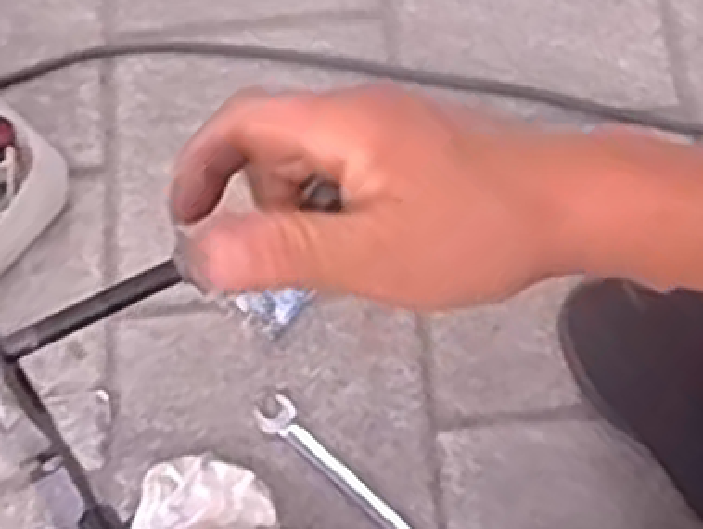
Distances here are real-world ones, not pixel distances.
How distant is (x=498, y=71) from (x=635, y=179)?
64.1 centimetres

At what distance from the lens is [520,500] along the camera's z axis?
3.103 feet

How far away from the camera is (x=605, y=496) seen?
3.093 ft

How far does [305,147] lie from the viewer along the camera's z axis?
423mm

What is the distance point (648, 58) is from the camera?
1059 millimetres

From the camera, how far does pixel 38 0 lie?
1.09m

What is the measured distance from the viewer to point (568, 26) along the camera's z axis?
41.95 inches

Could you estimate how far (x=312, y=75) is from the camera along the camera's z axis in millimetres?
1047

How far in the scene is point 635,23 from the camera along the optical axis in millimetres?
1068

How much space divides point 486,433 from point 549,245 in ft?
1.86

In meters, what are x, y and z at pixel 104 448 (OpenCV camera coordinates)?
(-0.190, 0.140, 0.969)

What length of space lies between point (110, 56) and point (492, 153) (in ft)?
2.37

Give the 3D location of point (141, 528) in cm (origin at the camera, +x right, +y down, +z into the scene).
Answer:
(-15.3, 19.0, 92.1)

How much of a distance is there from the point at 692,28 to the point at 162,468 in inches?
23.29

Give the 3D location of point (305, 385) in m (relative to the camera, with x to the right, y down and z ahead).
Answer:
(-0.036, 0.094, 0.980)

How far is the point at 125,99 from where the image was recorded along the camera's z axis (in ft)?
3.49
